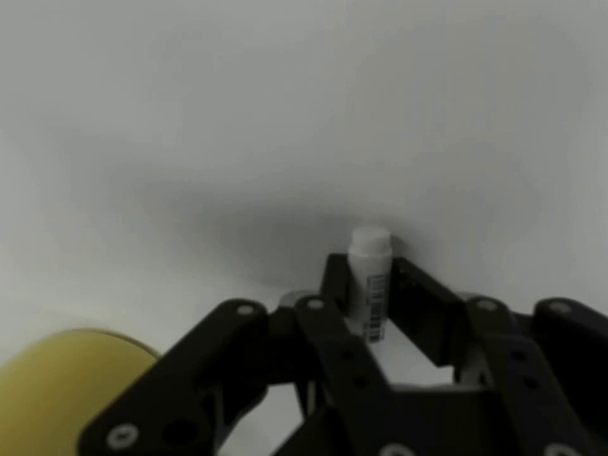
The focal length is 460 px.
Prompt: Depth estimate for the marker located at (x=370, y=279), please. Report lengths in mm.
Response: Estimated at 156 mm.

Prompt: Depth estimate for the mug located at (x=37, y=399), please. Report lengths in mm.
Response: Estimated at 142 mm.

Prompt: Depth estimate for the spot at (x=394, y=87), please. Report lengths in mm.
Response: Estimated at 158 mm.

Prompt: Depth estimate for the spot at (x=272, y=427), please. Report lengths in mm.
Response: Estimated at 200 mm.

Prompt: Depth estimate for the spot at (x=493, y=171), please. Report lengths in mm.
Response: Estimated at 165 mm.

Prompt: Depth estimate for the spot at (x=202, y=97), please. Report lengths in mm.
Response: Estimated at 161 mm.

